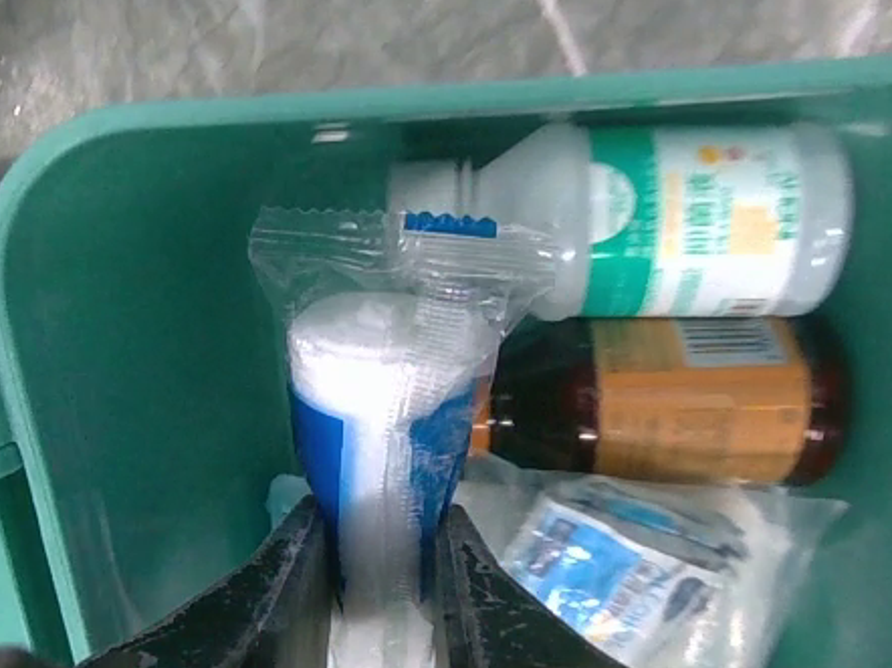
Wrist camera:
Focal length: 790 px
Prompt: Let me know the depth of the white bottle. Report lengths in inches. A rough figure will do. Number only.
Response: 7

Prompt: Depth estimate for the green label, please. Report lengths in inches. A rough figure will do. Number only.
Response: 7

